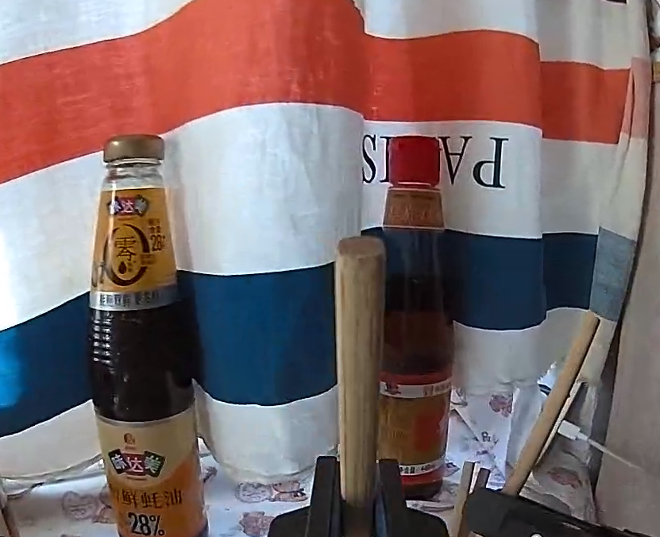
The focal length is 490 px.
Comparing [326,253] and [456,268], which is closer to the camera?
[326,253]

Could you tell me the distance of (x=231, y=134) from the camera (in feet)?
0.693

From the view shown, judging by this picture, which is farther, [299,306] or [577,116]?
[577,116]

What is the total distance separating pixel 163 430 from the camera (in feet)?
0.768

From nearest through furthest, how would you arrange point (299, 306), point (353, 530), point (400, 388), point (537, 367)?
1. point (353, 530)
2. point (299, 306)
3. point (400, 388)
4. point (537, 367)

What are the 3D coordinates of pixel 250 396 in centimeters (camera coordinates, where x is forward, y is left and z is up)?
(22.8, 3.9, -6.1)

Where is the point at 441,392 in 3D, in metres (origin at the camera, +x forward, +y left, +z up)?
(0.317, -0.075, -0.083)

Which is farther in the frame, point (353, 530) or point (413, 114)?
point (413, 114)

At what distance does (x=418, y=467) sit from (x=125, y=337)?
0.214 m

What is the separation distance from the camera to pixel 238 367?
22.8 cm

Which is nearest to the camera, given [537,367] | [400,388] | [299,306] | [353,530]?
[353,530]

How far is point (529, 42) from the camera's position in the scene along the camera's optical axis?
28.5 centimetres

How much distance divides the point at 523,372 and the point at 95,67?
1.126ft

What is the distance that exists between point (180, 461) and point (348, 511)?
6.80 inches

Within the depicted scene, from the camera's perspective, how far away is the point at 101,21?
226mm

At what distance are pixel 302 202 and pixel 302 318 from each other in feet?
0.176

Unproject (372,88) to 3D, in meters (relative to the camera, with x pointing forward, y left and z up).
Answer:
(0.320, -0.028, 0.125)

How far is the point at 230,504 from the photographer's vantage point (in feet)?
1.016

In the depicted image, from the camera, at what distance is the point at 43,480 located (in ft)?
0.841

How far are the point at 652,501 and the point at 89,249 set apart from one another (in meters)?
0.433

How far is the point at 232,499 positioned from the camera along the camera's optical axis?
0.314 meters

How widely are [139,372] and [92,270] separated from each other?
5.9 centimetres

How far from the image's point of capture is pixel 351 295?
7.9 centimetres
